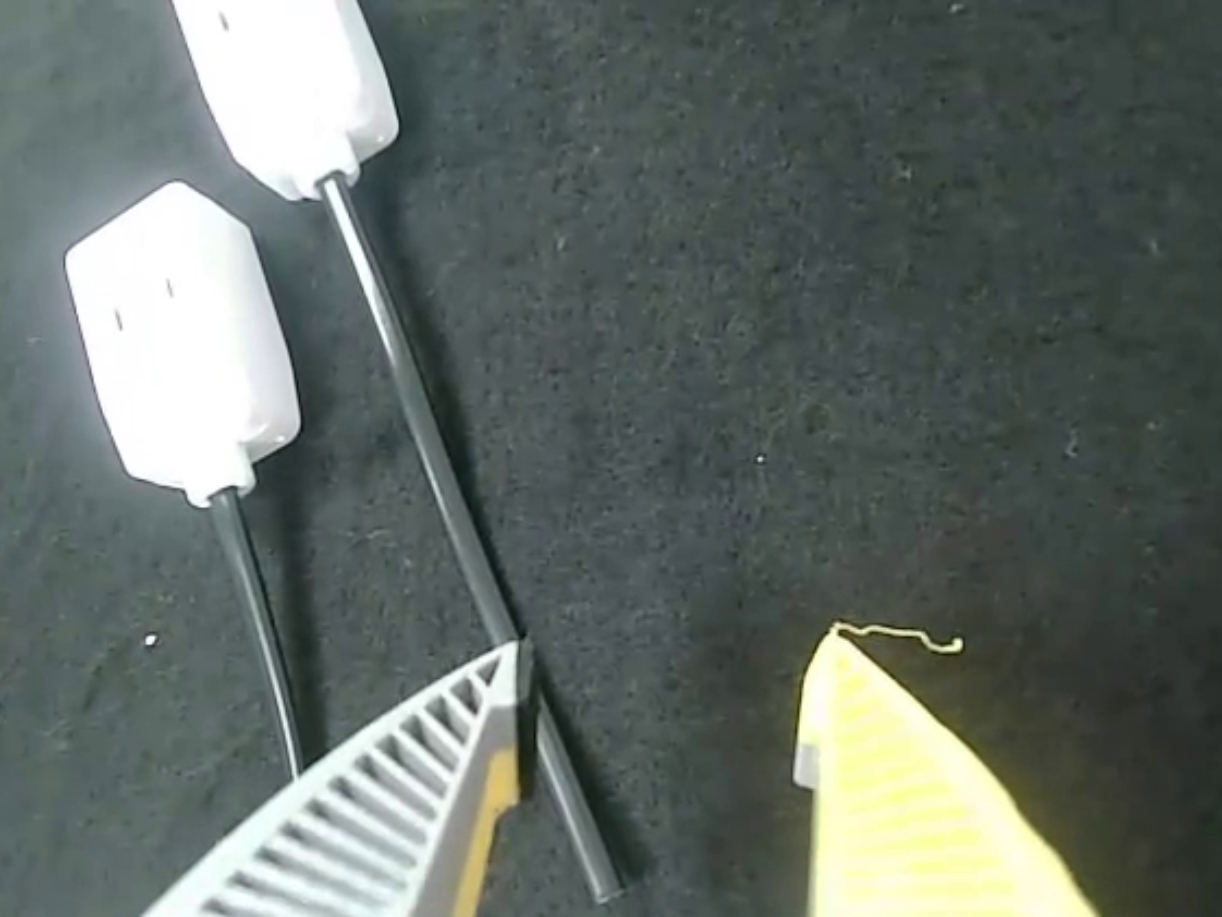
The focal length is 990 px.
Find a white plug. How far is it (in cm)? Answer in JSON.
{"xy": [175, 310], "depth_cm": 17.2}
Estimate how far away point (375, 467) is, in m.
0.176
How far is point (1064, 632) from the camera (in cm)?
13.6
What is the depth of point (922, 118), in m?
0.158
